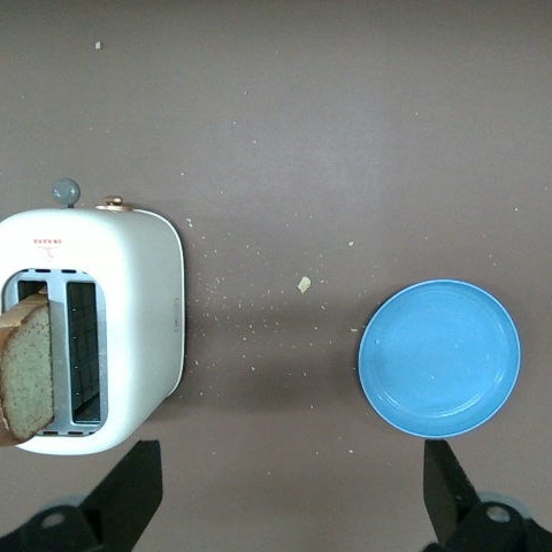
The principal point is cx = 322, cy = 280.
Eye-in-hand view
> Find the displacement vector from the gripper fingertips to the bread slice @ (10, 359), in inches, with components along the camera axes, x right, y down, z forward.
(-8.8, -0.1, 6.5)
